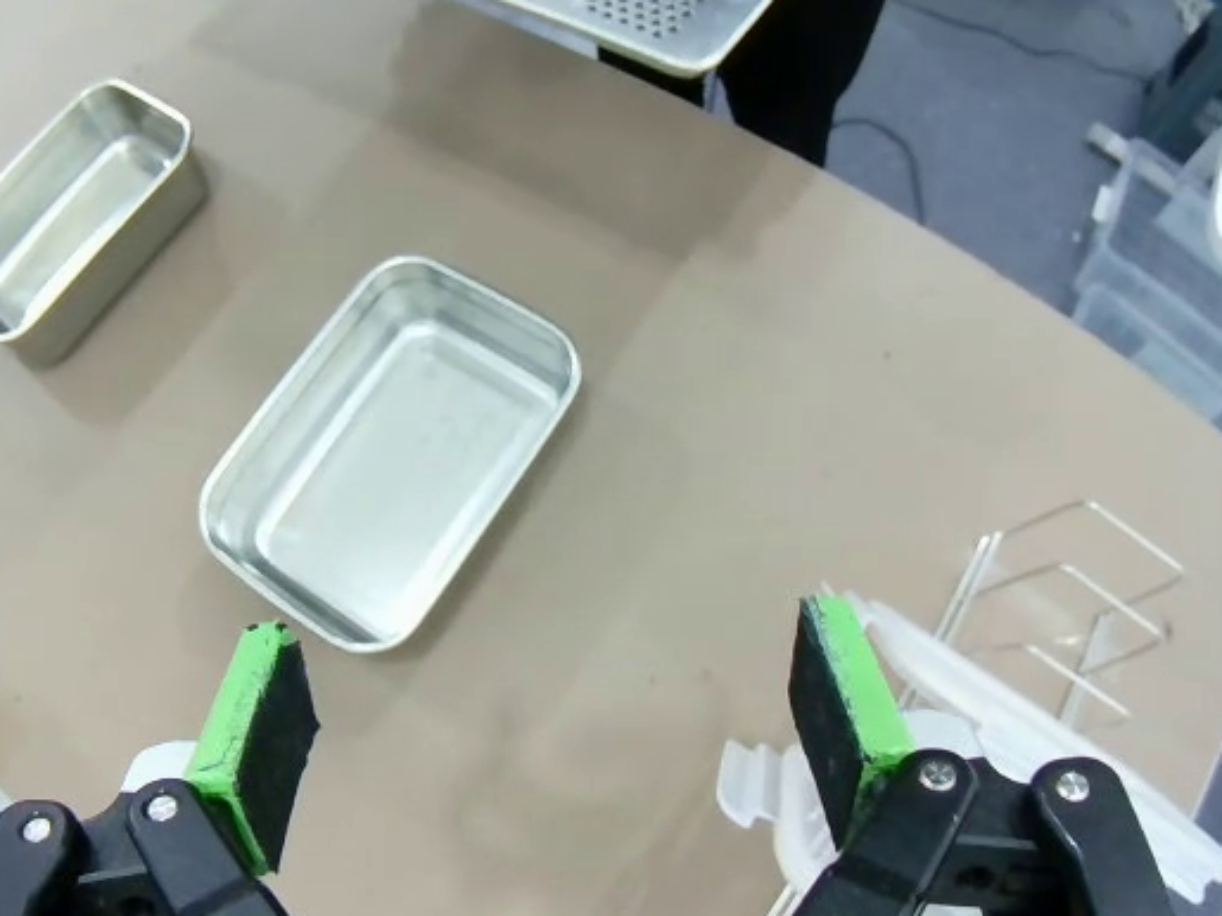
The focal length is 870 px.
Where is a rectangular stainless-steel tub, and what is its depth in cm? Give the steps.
Pixel: (349, 501)
Endpoints: (286, 377), (491, 518)
Apparent size = √((491 - 286)² + (518 - 377)²) = 249 px
Actual size ≈ 12.7 cm
Distance = focal length × actual size / apparent size = 870 × 12.7 / 249 = 44.4 cm
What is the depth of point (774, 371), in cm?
46.4
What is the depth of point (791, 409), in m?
0.456
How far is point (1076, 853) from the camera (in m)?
0.071
